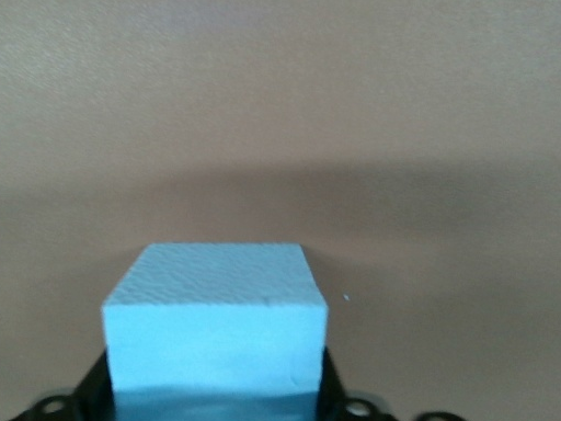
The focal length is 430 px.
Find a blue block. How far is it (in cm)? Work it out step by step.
Location: (216, 326)
Opposite edges: (109, 357), (321, 357)
Size in the image = 321 - 109 = 212 px
Real size ≈ 5.8 cm
Distance from the camera = focal length · real size / size in the image = 430 · 5.8 / 212 = 11.8 cm
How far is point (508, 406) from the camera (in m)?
0.19
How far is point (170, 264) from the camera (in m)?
0.14
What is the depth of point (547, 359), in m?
0.18
